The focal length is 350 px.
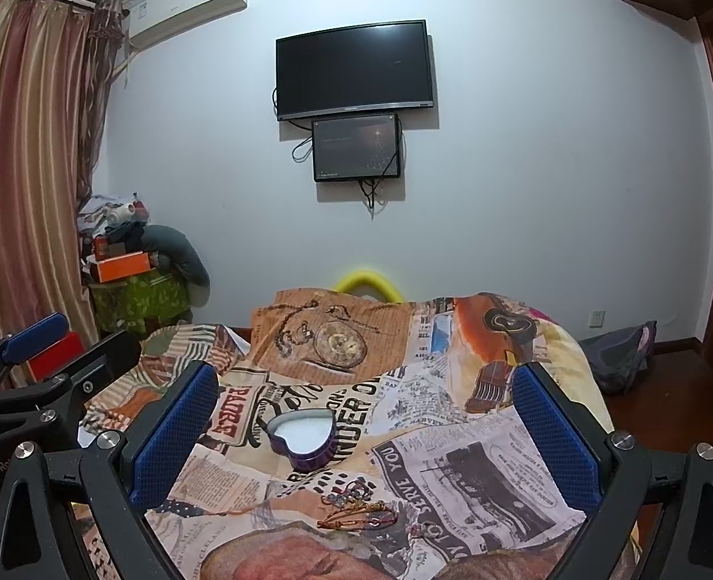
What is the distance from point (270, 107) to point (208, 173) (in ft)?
1.62

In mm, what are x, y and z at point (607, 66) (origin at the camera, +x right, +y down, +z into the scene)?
(1248, -1082, 1121)

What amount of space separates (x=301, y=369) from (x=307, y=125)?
123.8 centimetres

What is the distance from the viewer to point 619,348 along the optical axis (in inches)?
49.88

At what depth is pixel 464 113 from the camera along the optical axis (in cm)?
137.1

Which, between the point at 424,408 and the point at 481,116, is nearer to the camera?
the point at 424,408

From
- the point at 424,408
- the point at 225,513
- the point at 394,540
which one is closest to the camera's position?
the point at 394,540

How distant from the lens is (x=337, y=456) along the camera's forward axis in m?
0.44

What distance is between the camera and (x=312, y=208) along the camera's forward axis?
5.376 feet

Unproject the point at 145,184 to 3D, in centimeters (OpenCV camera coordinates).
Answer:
(-129.8, -62.3, 178.5)

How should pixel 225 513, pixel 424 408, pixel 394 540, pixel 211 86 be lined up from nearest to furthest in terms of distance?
1. pixel 394 540
2. pixel 225 513
3. pixel 424 408
4. pixel 211 86

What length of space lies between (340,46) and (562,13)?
115.4 centimetres

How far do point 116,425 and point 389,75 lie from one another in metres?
1.63

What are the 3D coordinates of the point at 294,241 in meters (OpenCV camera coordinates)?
(-0.307, -0.241, 1.704)

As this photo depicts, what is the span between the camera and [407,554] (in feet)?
0.78

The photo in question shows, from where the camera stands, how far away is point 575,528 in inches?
9.49

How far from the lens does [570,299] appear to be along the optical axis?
4.964 feet

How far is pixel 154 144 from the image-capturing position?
5.602ft

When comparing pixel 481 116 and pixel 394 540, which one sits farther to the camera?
pixel 481 116

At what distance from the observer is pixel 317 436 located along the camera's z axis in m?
0.45

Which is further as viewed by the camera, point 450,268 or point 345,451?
point 450,268

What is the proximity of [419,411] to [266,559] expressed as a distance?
31.6 centimetres

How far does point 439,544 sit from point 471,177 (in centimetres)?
147.7
